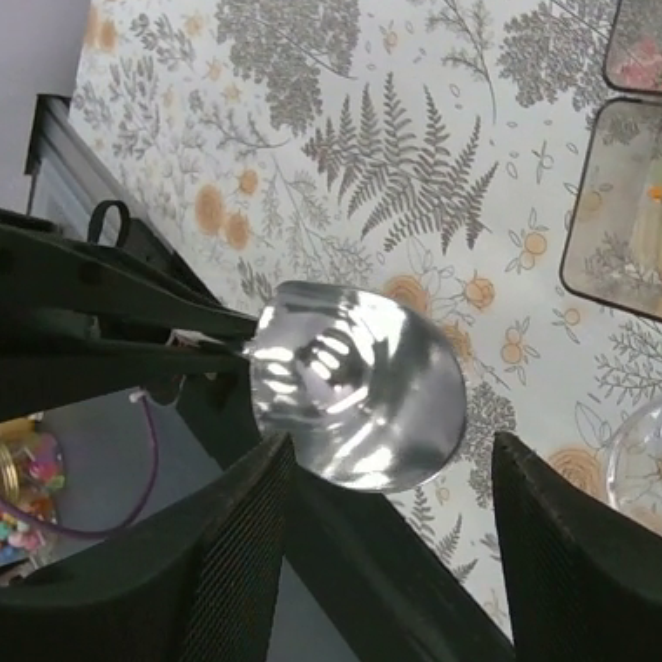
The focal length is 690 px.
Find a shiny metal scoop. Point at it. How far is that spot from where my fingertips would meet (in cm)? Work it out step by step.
Where the fingertips would meet: at (391, 442), depth ~ 14.9 cm
Shiny metal scoop: at (356, 377), depth ~ 25.9 cm
Ahead = object depth - fingertip depth = 25.9 - 14.9 = 11.0 cm
Right of the fingertips ~ -1.4 cm
Down from the fingertips ~ -1.1 cm
Total distance = sqrt(ahead**2 + right**2 + down**2) = sqrt(11.0**2 + (-1.4)**2 + (-1.1)**2) = 11.1 cm
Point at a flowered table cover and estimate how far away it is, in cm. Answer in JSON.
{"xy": [356, 107], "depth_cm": 42.8}
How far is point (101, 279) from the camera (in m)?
0.227
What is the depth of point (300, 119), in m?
0.463
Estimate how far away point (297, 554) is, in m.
0.526
